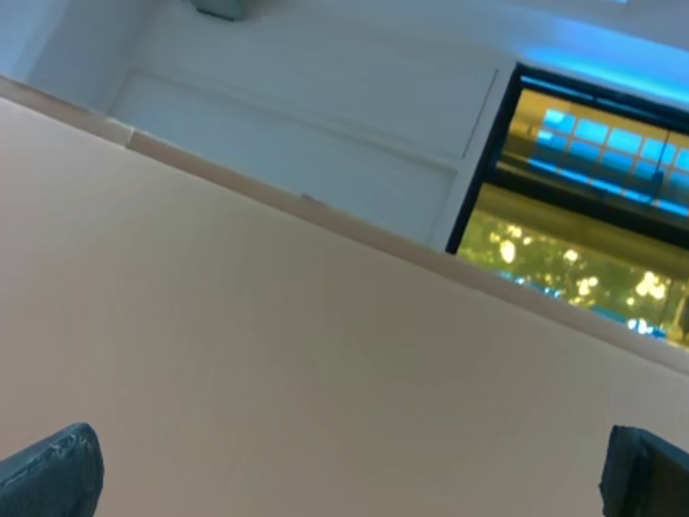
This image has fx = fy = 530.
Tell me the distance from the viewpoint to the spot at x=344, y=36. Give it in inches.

roughly 102.0 inches

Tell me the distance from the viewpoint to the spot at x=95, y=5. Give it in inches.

roughly 97.4 inches

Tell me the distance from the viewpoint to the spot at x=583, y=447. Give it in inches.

roughly 26.6 inches

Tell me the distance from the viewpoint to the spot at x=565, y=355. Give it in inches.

roughly 27.6 inches

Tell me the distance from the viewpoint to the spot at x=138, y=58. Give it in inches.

roughly 107.2 inches

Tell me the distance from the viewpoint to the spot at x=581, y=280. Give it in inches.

roughly 91.6 inches

